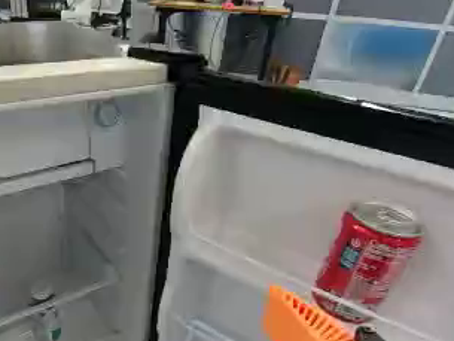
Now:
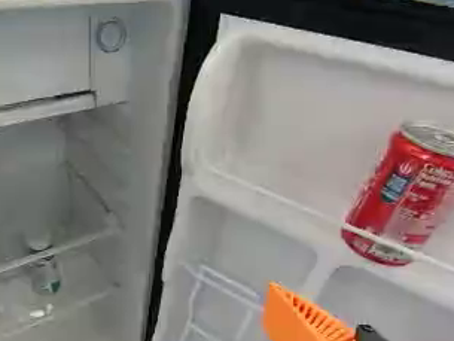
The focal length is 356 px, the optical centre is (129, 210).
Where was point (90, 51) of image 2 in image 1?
[88, 127]
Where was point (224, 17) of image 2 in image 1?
[203, 107]
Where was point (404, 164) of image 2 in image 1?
[354, 239]
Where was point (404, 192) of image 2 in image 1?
[357, 262]
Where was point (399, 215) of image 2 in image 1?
[356, 281]
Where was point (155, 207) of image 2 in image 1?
[149, 262]
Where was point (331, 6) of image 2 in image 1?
[289, 105]
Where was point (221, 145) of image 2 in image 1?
[204, 213]
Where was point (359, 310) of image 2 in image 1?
out of view
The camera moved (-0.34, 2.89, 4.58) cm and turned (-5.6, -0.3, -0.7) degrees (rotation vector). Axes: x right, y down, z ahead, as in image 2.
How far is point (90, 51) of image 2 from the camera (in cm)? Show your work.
In image 1: (88, 127)
Lens distortion: small
Corrected for the turn = (88, 127) rotated by (5.6, 0.3, 0.7) degrees = (90, 89)
Parallax in y = 89 - 51 = 38 px
Pixels from centre = 89 - 210 = -121 px
Depth = (focal length × move down - pixels from centre × move ahead) / parallax = (356 × 2.89 - (-121) × 4.58) / 38 = (1028.84 - (-554.18)) / 38 = 1583.02 / 38 = 41.7 cm
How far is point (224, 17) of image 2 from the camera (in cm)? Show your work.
In image 1: (203, 107)
Lens distortion: small
Corrected for the turn = (203, 107) rotated by (5.6, 0.3, 0.7) degrees = (209, 69)
Parallax in y = 69 - 17 = 52 px
Pixels from centre = 69 - 210 = -141 px
Depth = (focal length × move down - pixels from centre × move ahead) / parallax = (356 × 2.89 - (-141) × 4.58) / 52 = (1028.84 - (-645.78)) / 52 = 1674.62 / 52 = 32.2 cm
